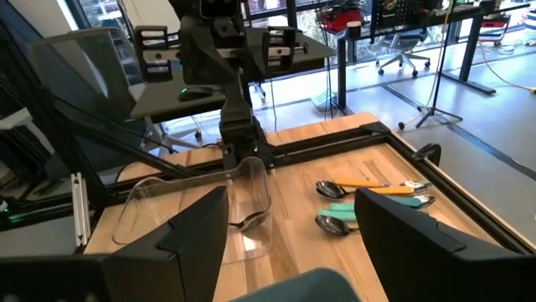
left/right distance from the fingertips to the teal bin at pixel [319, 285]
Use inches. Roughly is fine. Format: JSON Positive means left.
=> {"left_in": -2}
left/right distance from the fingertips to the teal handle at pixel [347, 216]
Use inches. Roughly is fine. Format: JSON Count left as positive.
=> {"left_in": -5}
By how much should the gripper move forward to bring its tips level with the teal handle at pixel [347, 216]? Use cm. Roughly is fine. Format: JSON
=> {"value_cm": 34}
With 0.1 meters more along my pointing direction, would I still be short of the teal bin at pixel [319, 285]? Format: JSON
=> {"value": true}
